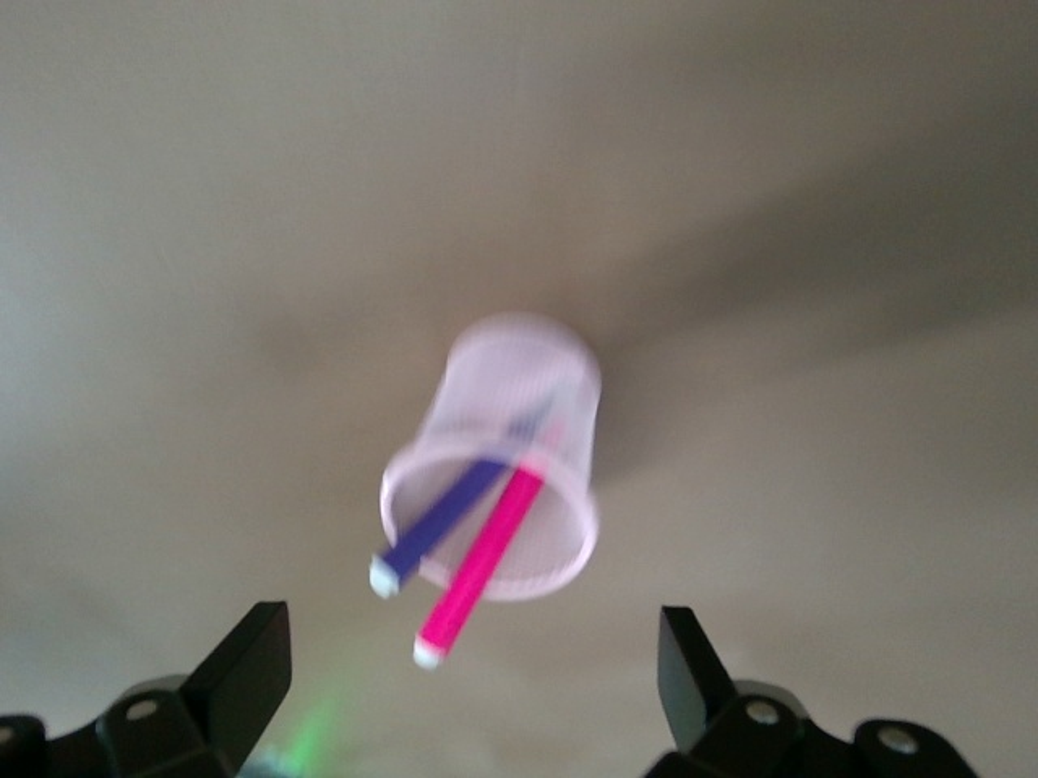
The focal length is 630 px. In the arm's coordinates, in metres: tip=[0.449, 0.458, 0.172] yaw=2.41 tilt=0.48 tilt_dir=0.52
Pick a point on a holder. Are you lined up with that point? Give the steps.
Holder: at (523, 378)
Spot straight below the gripper: (553, 323)
Gap right in the picture ≈ -0.011 m
Gap up in the picture ≈ -0.016 m
Picture right, in the arm's axes = (cos(yaw), sin(yaw)) = (cos(2.41), sin(2.41)) = (-0.744, 0.668)
Picture up, in the arm's axes = (-sin(yaw), cos(yaw)) = (-0.668, -0.744)
Move = gap right × picture right + gap up × picture up = -0.011 × (-0.744, 0.668) + (-0.016) × (-0.668, -0.744) = (0.019, 0.005) m
Target = tip + move = (0.449, 0.458) + (0.019, 0.005) = (0.468, 0.463) m
Length of the move = √(0.019² + 0.005²) = 0.01965 m
Lined up (within 0.02 m)? 0.01965 < 0.02, so yes
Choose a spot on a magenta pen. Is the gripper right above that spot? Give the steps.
Magenta pen: at (484, 559)
Spot straight below the gripper: (553, 323)
Gap right in the picture ≈ -0.020 m
Gap up in the picture ≈ -0.075 m
Picture right, in the arm's axes = (cos(yaw), sin(yaw)) = (cos(2.41), sin(2.41)) = (-0.744, 0.668)
Picture up, in the arm's axes = (-sin(yaw), cos(yaw)) = (-0.668, -0.744)
Move = gap right × picture right + gap up × picture up = -0.020 × (-0.744, 0.668) + (-0.075) × (-0.668, -0.744) = (0.065, 0.042) m
Target = tip + move = (0.449, 0.458) + (0.065, 0.042) = (0.514, 0.500) m
Length of the move = √(0.065² + 0.042²) = 0.077 m
Lined up (within 0.02 m)? 0.077 ≥ 0.02, so no
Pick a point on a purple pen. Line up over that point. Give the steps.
Purple pen: at (441, 522)
Spot straight below the gripper: (553, 323)
Gap right in the picture ≈ -0.038 m
Gap up in the picture ≈ -0.057 m
Picture right, in the arm's axes = (cos(yaw), sin(yaw)) = (cos(2.41), sin(2.41)) = (-0.744, 0.668)
Picture up, in the arm's axes = (-sin(yaw), cos(yaw)) = (-0.668, -0.744)
Move = gap right × picture right + gap up × picture up = -0.038 × (-0.744, 0.668) + (-0.057) × (-0.668, -0.744) = (0.066, 0.017) m
Target = tip + move = (0.449, 0.458) + (0.066, 0.017) = (0.515, 0.475) m
Length of the move = √(0.066² + 0.017²) = 0.068 m
Lined up already (within 0.02 m)? 0.068 ≥ 0.02, so no
